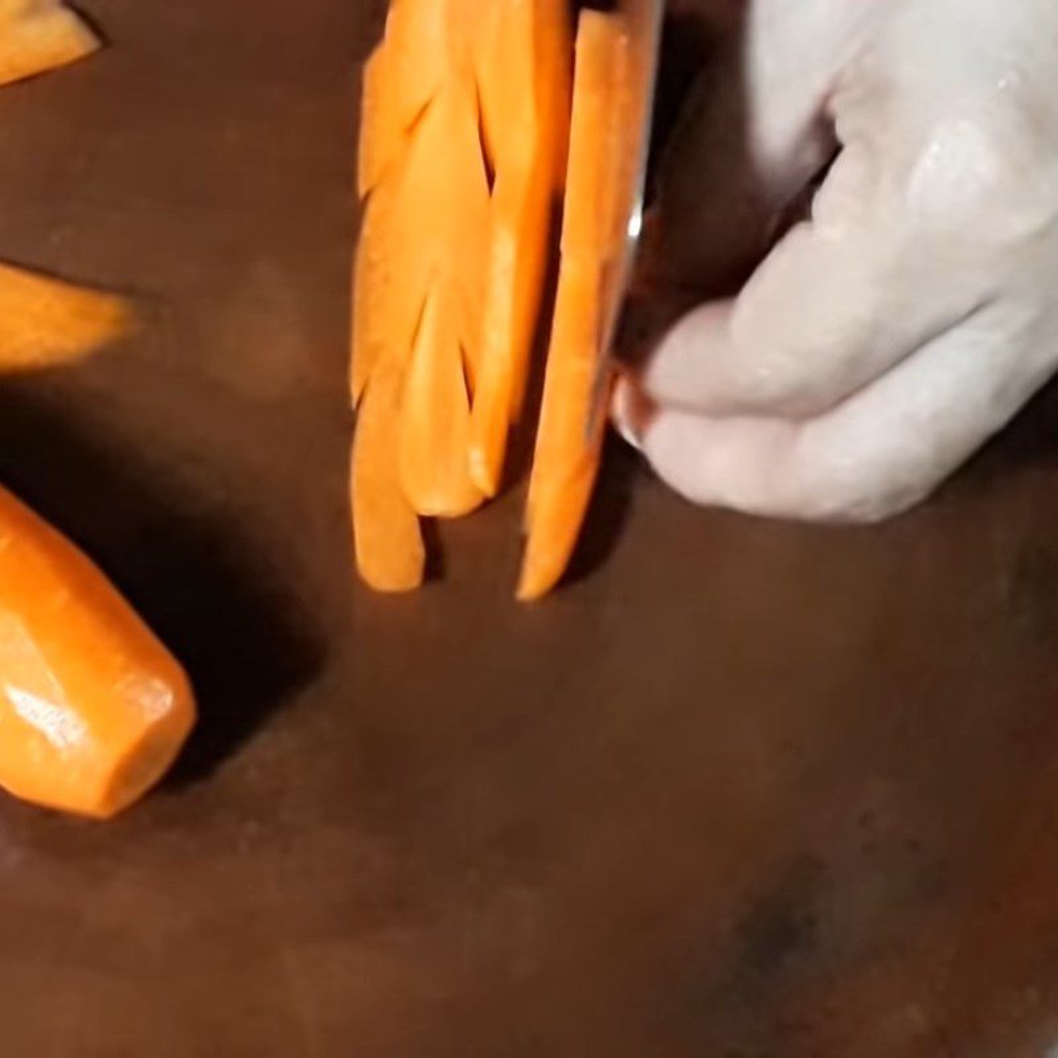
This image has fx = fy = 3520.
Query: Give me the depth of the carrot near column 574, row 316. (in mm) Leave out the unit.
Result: 602
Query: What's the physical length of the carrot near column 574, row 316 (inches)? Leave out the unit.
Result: 3.9
